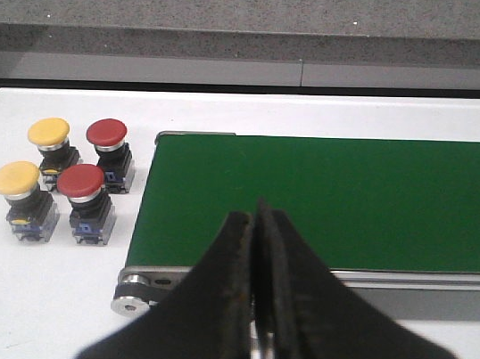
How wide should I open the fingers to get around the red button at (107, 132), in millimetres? About 38 mm across.
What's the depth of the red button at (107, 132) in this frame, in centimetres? It's 43.2 cm away.
